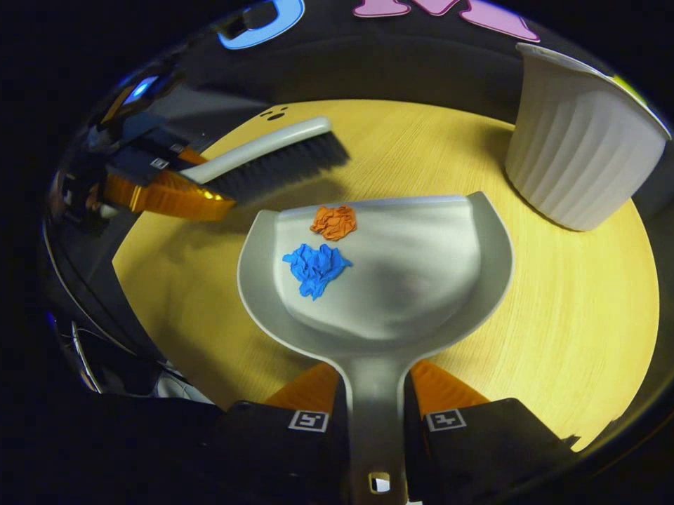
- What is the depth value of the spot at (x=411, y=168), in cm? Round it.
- 28 centimeters
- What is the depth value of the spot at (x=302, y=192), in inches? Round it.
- 12 inches
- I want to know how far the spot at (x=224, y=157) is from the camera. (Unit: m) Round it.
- 0.15 meters
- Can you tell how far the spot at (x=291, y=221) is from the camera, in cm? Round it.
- 21 centimeters
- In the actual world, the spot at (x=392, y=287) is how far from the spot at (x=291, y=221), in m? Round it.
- 0.11 meters
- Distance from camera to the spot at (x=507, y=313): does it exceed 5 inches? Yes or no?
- yes
